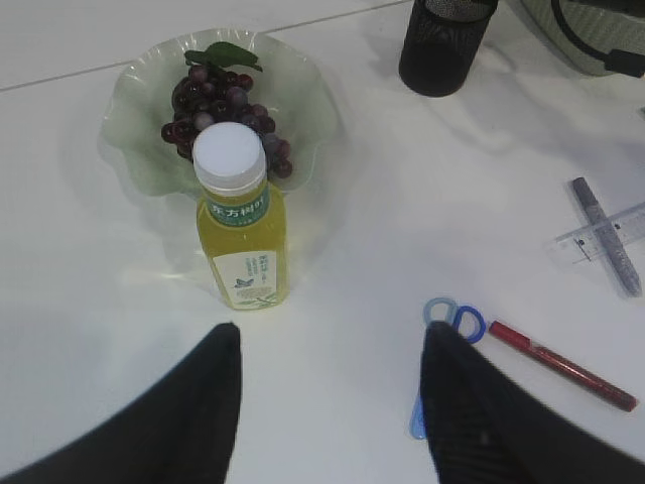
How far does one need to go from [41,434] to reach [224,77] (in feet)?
1.16

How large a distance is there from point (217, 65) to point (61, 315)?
0.898 feet

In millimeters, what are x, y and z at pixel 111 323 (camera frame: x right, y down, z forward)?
(-185, 85, 435)

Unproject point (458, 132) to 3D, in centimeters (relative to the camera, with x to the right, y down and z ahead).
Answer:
(14.9, -10.3, 55.1)

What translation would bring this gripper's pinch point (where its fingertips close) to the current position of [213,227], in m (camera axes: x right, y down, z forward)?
(-0.074, -0.030, 0.203)

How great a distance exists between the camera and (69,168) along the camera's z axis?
1.662 ft

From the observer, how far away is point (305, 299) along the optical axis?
453 millimetres

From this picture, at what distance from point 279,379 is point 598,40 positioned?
0.49 metres

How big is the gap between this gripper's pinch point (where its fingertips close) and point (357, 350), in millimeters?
324

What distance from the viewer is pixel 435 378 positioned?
10.6 centimetres

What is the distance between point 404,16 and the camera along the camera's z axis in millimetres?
632

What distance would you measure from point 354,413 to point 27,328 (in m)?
0.29

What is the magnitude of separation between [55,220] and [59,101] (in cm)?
14.9

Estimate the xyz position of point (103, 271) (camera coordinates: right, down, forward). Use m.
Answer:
(-0.201, 0.043, 0.457)

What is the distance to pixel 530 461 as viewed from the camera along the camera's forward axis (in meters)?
0.07

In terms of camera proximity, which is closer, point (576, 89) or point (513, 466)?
point (513, 466)

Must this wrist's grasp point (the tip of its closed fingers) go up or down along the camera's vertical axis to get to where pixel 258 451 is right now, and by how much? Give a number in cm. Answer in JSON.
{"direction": "down", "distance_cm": 14.6}

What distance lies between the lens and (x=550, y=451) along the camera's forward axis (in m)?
0.07

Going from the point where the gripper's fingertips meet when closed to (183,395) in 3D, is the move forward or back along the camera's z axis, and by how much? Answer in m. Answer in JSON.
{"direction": "back", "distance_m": 0.036}

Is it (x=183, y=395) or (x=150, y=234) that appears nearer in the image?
(x=183, y=395)

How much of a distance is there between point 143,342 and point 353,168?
26.3cm

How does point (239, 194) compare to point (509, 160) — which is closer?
point (239, 194)

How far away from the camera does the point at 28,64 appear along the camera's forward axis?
569 mm

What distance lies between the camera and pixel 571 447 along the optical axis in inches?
2.75

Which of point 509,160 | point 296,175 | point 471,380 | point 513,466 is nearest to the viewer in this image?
point 513,466

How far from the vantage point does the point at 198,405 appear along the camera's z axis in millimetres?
85

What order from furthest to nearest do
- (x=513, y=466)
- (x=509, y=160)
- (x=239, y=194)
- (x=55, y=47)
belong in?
(x=55, y=47), (x=509, y=160), (x=239, y=194), (x=513, y=466)
